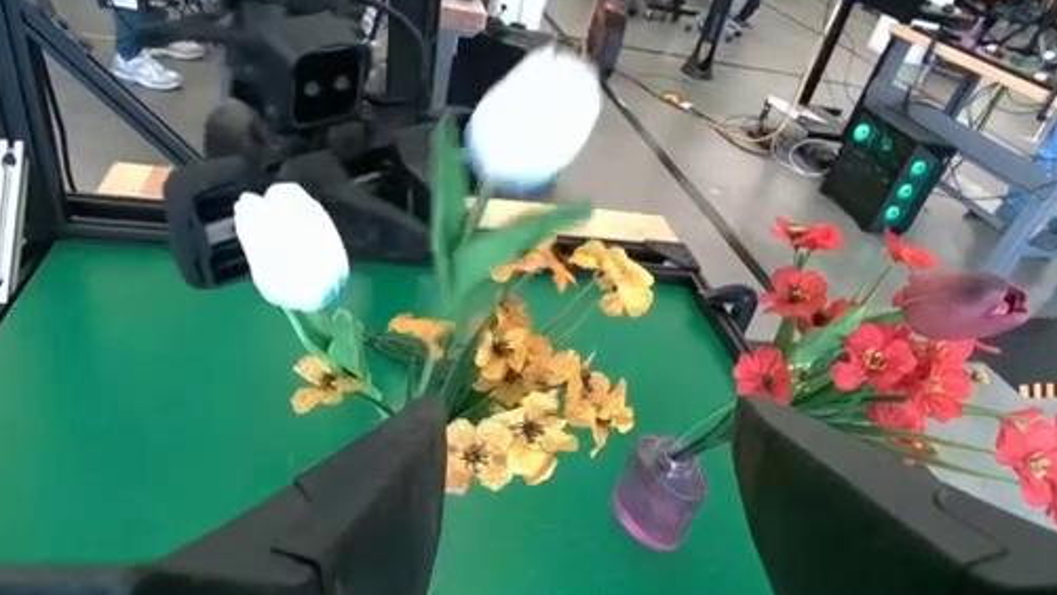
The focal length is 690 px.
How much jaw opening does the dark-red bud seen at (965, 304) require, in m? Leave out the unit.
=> 0.031
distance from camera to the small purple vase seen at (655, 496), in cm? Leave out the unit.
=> 52.8
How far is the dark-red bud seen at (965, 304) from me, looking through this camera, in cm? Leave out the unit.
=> 30.0
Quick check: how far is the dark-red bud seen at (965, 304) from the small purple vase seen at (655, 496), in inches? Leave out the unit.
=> 11.2
